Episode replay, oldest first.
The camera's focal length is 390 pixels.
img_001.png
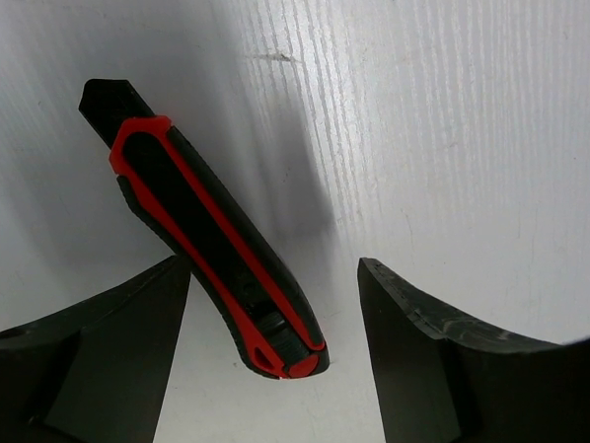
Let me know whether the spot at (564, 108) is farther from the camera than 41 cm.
no
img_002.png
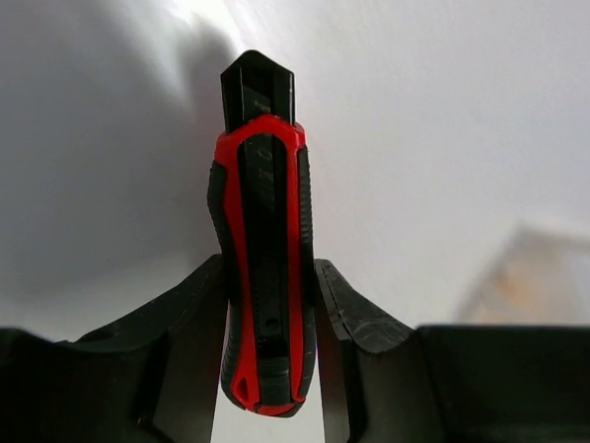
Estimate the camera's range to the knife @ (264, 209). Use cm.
12.2 cm
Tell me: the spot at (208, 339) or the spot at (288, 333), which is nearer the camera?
the spot at (208, 339)
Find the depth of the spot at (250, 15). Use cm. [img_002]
12.6 cm
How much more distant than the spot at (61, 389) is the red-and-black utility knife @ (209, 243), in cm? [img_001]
7.3 cm
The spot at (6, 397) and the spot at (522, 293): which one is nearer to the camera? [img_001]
the spot at (6, 397)
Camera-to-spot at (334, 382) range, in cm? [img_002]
7.9 cm
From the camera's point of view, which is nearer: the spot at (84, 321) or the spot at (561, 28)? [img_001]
the spot at (84, 321)
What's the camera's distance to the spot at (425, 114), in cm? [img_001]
16.5 cm
